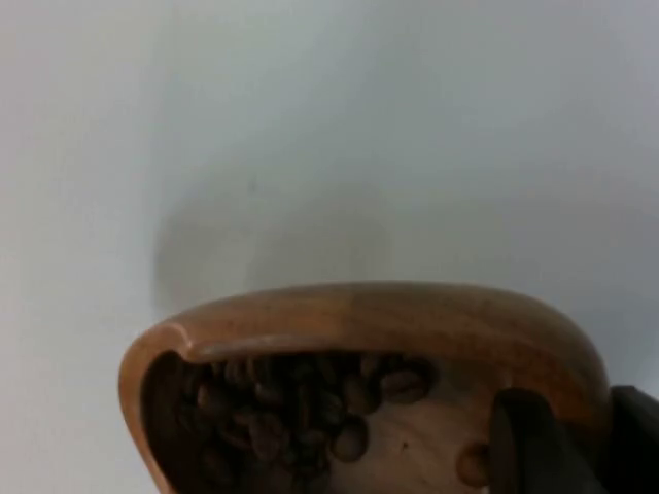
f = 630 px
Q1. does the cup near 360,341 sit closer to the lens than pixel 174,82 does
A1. yes

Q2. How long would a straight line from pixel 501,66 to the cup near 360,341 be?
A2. 8.3 cm

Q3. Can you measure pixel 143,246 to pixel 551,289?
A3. 10.5 cm

